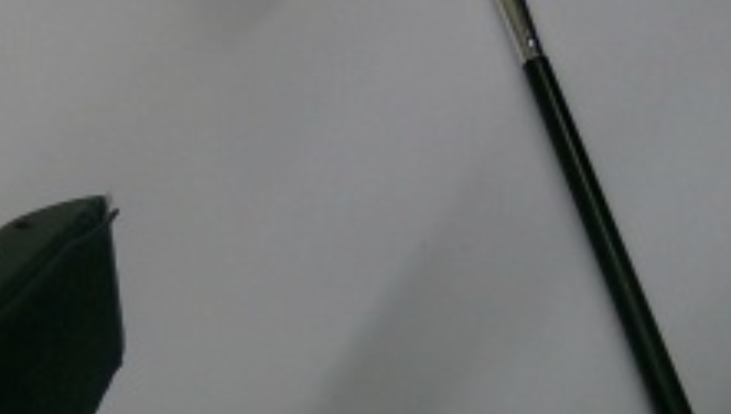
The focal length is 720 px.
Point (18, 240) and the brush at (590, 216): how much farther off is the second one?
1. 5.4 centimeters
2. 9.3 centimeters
2.
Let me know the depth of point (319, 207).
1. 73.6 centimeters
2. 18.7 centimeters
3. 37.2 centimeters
2.
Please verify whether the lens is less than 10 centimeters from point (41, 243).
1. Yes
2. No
1.
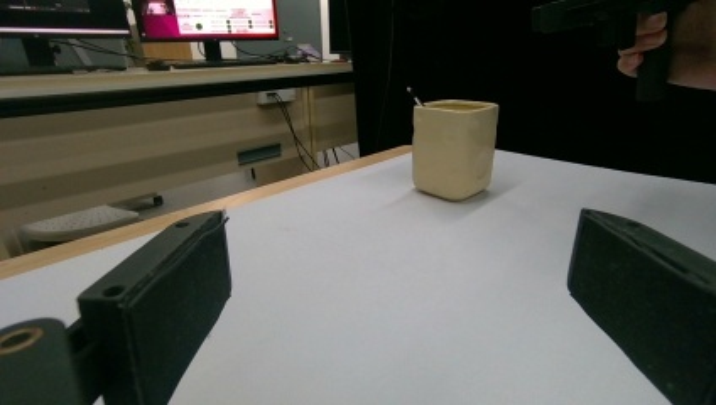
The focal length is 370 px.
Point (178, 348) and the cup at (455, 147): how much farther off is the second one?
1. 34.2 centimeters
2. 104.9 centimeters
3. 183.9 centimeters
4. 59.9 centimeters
1.
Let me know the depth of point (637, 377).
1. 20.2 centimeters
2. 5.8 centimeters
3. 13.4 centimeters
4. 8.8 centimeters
1.
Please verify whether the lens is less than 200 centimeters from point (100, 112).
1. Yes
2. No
1.
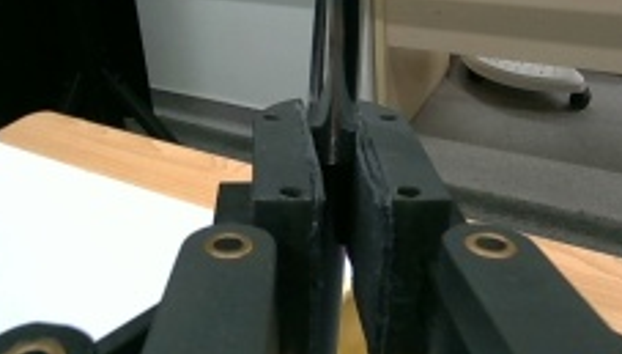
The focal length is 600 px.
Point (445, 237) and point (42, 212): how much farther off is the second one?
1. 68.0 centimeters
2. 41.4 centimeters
2.
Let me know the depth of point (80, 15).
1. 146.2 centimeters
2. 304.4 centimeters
1.
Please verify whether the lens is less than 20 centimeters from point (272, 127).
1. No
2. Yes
2.
